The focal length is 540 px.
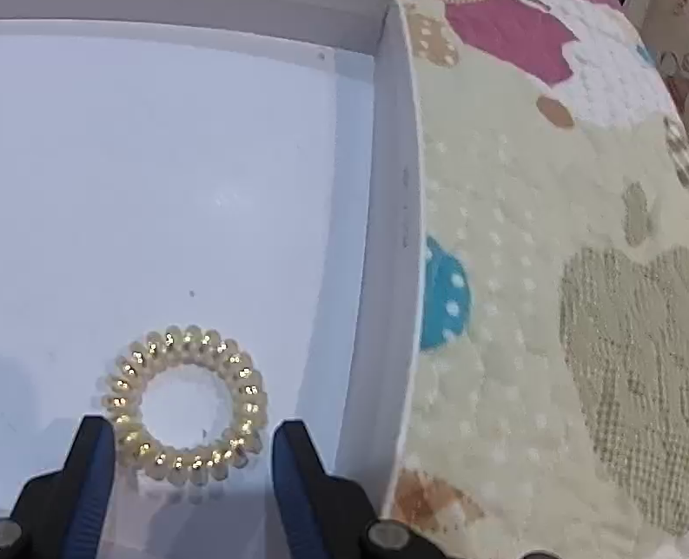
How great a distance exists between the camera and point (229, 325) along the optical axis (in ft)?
0.479

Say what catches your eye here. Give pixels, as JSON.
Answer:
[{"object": "pearly gold spiral ring", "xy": [186, 347]}]

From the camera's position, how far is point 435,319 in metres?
0.165

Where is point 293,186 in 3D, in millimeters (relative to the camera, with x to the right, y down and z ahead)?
(-16, -31, 174)

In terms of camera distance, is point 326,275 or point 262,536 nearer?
point 262,536

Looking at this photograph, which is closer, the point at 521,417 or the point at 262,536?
the point at 262,536

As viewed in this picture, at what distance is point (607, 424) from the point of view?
162 millimetres

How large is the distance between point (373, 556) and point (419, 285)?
67 mm

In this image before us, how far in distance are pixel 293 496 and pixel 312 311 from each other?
0.065 m

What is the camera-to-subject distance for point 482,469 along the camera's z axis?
0.146 m

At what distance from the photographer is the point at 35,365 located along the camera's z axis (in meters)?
0.127

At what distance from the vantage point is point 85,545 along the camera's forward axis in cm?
7.8

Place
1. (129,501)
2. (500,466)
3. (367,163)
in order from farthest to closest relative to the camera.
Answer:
1. (367,163)
2. (500,466)
3. (129,501)

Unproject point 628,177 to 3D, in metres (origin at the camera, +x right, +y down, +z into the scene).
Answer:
(0.138, -0.047, 0.223)

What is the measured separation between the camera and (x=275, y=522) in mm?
125

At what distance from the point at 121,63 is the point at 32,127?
0.151 ft

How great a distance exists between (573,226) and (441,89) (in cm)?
7.9

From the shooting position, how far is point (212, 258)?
0.507 feet
